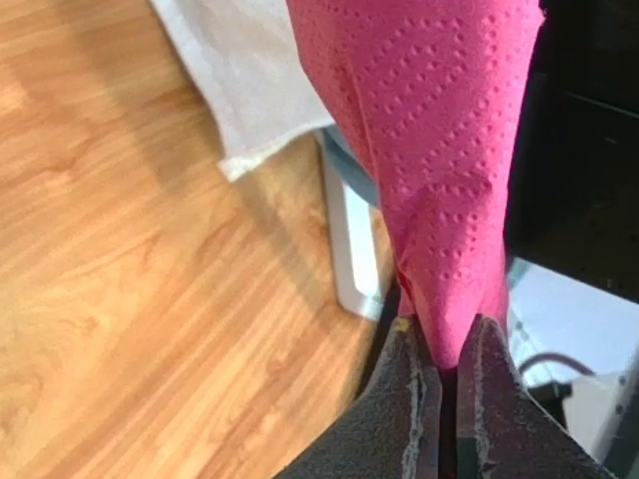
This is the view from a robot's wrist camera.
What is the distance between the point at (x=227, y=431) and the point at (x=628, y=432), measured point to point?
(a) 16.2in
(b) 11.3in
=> a
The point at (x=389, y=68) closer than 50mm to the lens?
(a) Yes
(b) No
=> b
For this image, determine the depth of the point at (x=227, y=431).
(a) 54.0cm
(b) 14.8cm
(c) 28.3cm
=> a
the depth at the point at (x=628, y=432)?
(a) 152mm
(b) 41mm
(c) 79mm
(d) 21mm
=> a
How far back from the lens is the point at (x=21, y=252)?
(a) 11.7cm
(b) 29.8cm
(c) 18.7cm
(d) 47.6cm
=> d
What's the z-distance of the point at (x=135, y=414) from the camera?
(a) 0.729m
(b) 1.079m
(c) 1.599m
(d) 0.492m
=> d
